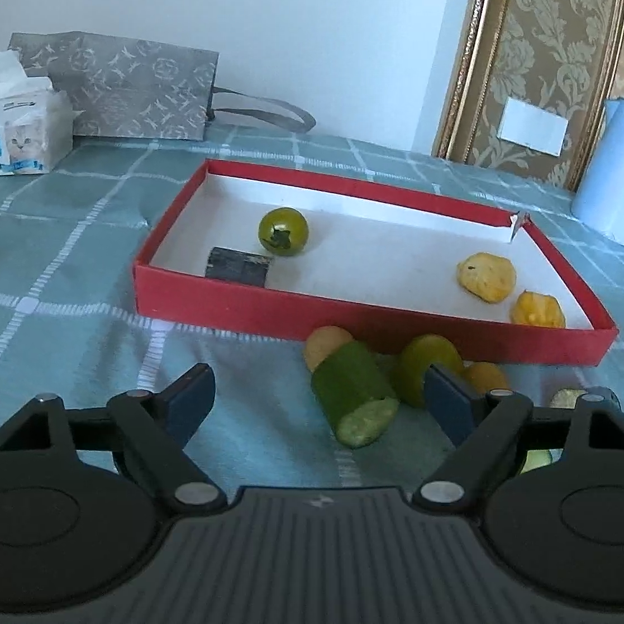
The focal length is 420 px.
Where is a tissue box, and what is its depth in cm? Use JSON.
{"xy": [22, 134], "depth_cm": 31.9}
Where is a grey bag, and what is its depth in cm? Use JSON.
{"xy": [133, 88], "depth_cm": 44.5}
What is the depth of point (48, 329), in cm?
19.2
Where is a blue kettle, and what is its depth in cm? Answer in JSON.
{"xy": [620, 194], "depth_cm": 53.8}
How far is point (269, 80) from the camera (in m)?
0.75
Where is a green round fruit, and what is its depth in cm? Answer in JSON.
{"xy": [282, 232], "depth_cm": 27.8}
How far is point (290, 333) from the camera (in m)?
0.23
